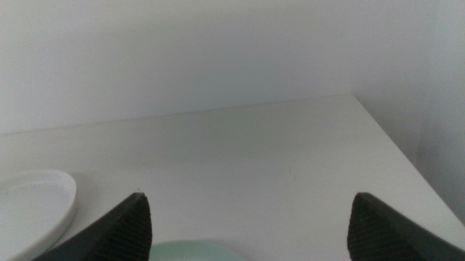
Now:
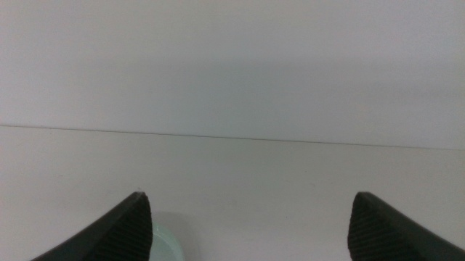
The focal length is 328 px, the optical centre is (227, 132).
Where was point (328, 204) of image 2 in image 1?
[228, 140]
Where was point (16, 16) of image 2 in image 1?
out of view
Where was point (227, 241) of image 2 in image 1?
[126, 178]
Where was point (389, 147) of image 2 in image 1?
[281, 103]
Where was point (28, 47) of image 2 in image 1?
out of view
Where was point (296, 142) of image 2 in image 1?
[200, 112]
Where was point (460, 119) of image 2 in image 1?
[328, 64]
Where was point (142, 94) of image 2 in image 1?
[44, 76]
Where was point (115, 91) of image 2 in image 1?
[17, 77]
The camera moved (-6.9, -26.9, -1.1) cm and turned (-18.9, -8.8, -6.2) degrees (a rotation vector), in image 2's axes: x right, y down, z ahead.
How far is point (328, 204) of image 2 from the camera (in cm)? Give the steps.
In image 1: (228, 140)
Lens distortion: small
With the camera's turn undone = (228, 140) rotated by (18.9, 8.8, 6.2) degrees = (286, 31)
Parallax in y = 31 - 204 = -173 px
Pixels from centre = 31 - 132 = -101 px
Depth = (focal length * move down - pixels from centre * move ahead) / parallax = (328 * (-26.9) - (-101) * (-1.1)) / (-173) = (-8823.2 - 111.1) / (-173) = -8934.3 / (-173) = 51.6 cm
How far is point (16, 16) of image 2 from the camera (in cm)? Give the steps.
In image 1: out of view, so can't triangulate
Depth by eye ≈ 53.4 cm
